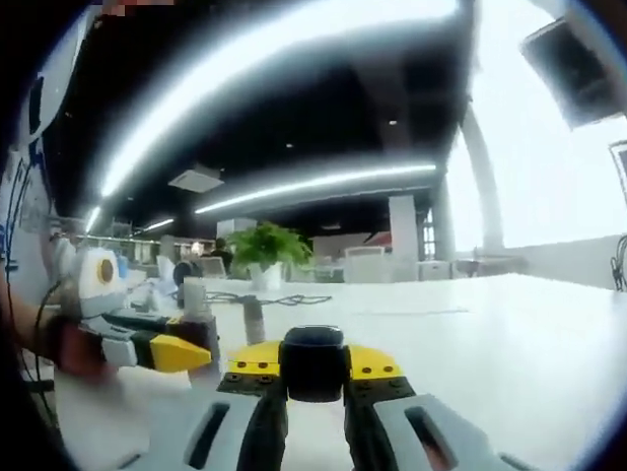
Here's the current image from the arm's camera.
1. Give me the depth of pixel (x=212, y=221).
15.5 ft
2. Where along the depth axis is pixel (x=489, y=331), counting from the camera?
0.7 ft
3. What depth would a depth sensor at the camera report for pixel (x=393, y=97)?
6.7 ft
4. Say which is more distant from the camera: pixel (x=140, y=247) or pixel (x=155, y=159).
Pixel (x=140, y=247)
